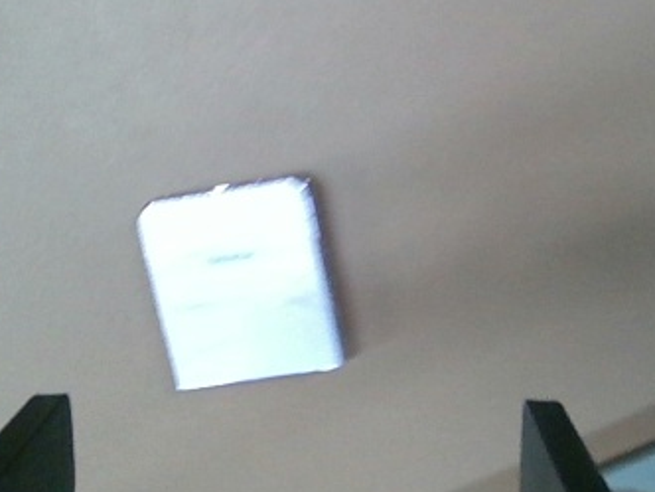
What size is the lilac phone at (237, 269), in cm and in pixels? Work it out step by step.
Physical size: about 8.8 cm
Opposite edges: (220, 187), (260, 380)
Size in the image = sqrt((260 - 220)^2 + (380 - 187)^2) = 197 px
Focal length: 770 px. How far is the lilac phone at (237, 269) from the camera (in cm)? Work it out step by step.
Distance = focal length * physical size / size in the image = 770 * 8.8 / 197 = 34.4 cm
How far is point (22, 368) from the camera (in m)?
0.357
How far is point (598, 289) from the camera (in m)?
0.330
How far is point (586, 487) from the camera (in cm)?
11.7
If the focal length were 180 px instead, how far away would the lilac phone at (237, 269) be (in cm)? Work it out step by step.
Distance = focal length * physical size / size in the image = 180 * 8.8 / 197 = 8.0 cm
